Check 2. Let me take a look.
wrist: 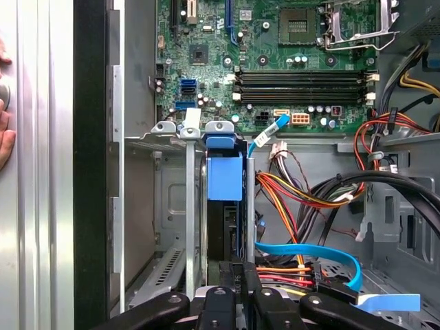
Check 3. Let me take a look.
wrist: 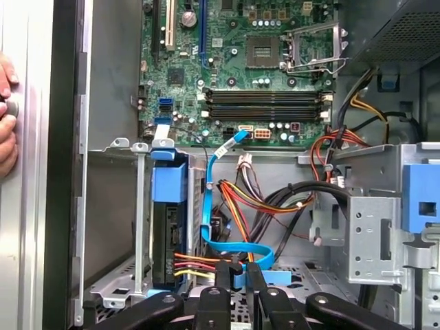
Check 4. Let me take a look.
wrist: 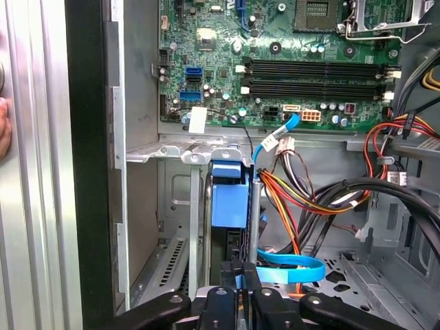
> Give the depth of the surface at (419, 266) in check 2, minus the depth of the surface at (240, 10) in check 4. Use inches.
-1.6 inches.
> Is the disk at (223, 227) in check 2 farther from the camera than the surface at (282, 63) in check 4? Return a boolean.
False
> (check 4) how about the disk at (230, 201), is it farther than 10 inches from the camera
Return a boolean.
False
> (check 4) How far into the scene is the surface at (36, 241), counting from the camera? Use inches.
Around 13.6 inches.
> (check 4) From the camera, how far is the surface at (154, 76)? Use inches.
Around 10.8 inches.
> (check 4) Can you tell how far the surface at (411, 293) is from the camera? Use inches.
Around 9.5 inches.
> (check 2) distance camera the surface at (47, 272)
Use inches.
Around 13.1 inches.
